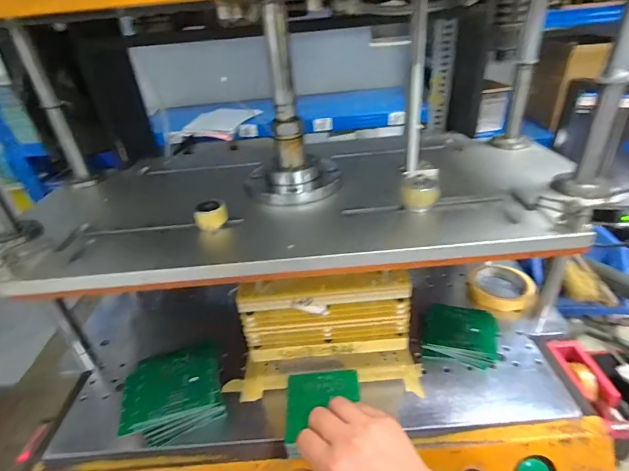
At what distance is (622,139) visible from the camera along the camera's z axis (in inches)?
27.33

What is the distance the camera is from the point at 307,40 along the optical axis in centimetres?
154.4

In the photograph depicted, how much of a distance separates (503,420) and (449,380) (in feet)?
0.229

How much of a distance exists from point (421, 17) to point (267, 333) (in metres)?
0.400

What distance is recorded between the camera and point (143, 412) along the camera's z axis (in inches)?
15.48

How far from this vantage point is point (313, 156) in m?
0.514

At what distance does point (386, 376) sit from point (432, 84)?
544 mm

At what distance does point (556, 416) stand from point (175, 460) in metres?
0.418

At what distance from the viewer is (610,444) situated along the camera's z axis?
381 mm

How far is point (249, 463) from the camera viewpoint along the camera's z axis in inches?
15.56

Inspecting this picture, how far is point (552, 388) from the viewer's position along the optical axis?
1.415 ft

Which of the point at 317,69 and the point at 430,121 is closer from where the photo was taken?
the point at 430,121

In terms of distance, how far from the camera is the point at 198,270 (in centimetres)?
36.4

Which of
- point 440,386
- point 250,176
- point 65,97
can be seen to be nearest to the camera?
point 440,386

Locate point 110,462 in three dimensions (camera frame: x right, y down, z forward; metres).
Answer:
(-0.217, 0.242, 0.392)

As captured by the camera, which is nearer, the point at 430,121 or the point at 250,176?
the point at 250,176

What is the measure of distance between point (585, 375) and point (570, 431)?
97 millimetres

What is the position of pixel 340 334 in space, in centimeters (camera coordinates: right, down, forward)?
(3.2, 12.2, 44.8)

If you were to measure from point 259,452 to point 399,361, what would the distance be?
0.202 metres

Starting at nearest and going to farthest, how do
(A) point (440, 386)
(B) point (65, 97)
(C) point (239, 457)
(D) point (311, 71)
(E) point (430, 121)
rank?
(C) point (239, 457), (A) point (440, 386), (B) point (65, 97), (E) point (430, 121), (D) point (311, 71)

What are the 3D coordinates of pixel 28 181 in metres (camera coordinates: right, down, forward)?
(-1.087, -0.206, 1.399)

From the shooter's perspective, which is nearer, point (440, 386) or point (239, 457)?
point (239, 457)

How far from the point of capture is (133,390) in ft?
1.360
